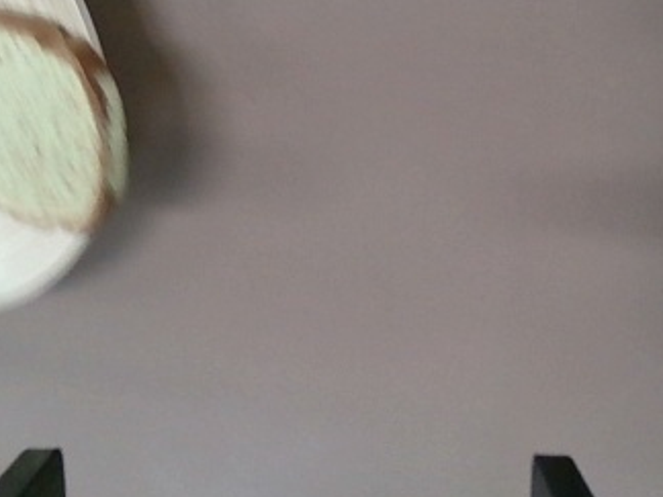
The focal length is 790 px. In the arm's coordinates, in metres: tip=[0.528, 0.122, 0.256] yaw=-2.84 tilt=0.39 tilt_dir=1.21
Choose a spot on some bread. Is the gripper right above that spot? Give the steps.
Bread: at (17, 99)
Going straight down, the gripper lands at: (456, 94)
Error right in the picture ≈ -0.230 m
Error up in the picture ≈ -0.008 m
Picture right, in the arm's axes = (cos(yaw), sin(yaw)) = (cos(-2.84), sin(-2.84)) = (-0.955, -0.297)
Picture up, in the arm's axes = (-sin(yaw), cos(yaw)) = (0.297, -0.955)
Move = error right × picture right + error up × picture up = -0.230 × (-0.955, -0.297) + (-0.008) × (0.297, -0.955) = (0.217, 0.076) m
New position = tip + move = (0.528, 0.122) + (0.217, 0.076) = (0.745, 0.198) m
Distance to move = √(0.217² + 0.076²) = 0.230 m
Lined up (within 0.02 m)? 0.230 ≥ 0.02, so no
